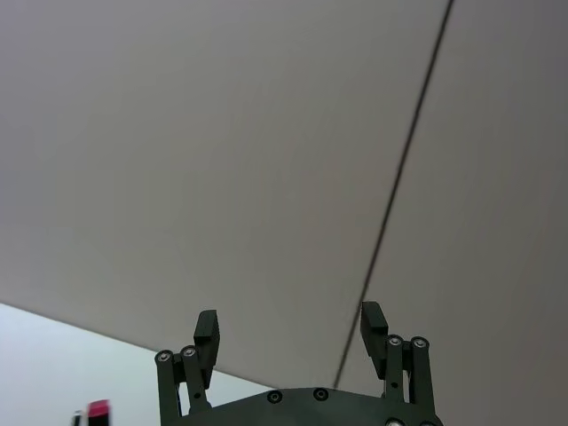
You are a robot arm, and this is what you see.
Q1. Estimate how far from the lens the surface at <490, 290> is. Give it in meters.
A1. Its depth is about 0.345 meters.

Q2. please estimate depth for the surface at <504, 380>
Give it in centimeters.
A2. 37.7 centimeters from the camera.

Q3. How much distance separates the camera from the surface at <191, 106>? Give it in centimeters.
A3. Its depth is about 34.7 centimeters.

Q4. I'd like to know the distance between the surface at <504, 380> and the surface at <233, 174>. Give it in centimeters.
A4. Roughly 36.8 centimeters in a straight line.

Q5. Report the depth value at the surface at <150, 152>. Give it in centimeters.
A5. It's 37.5 centimeters away.

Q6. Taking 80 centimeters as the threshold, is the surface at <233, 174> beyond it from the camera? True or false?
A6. false

